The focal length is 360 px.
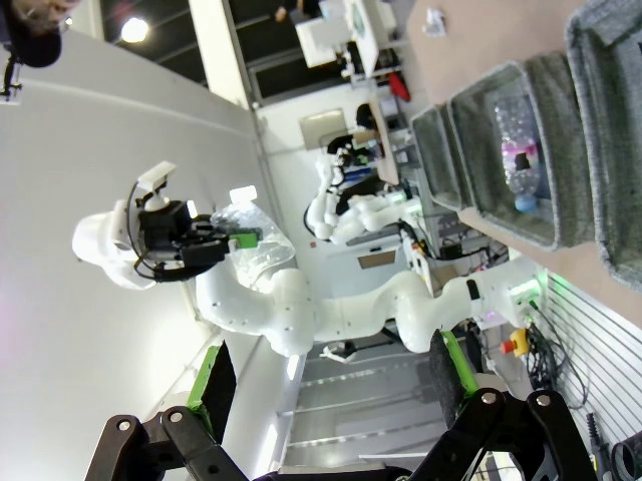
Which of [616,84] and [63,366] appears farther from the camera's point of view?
[63,366]

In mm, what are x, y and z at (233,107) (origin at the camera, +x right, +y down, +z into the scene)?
(-1312, -2153, 5264)

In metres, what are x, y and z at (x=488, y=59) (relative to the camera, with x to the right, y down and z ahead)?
(0.287, -0.320, 0.521)

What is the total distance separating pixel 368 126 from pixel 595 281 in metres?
2.24

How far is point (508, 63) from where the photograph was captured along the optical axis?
0.32 metres

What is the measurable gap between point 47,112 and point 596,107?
240.5 centimetres

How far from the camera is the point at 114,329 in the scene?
1.86 metres

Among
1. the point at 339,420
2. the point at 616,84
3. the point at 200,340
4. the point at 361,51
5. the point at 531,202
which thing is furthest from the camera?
the point at 339,420

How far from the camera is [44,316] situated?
139.0cm

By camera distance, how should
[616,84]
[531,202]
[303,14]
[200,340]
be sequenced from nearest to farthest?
[616,84], [531,202], [200,340], [303,14]

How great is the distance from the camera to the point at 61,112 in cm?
176.2

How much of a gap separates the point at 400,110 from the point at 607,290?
17.823 ft

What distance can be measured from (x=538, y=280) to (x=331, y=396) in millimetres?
3626

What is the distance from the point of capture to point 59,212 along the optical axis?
1.65m

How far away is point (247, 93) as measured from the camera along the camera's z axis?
580.4 cm

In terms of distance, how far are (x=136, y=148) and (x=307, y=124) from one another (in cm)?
383.0

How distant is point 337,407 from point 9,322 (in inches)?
134.78

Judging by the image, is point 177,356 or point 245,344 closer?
point 177,356

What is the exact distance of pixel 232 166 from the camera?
455.3cm

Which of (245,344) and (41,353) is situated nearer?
(41,353)

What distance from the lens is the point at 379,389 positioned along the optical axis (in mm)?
4072

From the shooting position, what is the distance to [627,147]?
0.24 meters

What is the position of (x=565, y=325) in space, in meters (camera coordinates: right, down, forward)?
(0.578, 0.182, 0.714)
